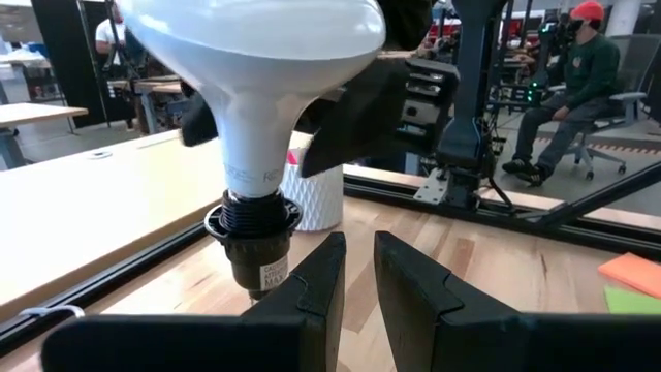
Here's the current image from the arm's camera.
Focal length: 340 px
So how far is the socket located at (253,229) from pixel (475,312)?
5.9 in
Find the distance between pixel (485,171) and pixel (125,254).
25.2 in
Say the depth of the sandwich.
I don't see a sandwich.
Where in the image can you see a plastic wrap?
I don't see a plastic wrap.
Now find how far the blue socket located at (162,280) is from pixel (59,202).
I'd need a view that shows the blue socket, and this one doesn't.
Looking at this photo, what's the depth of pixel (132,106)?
127.0 in
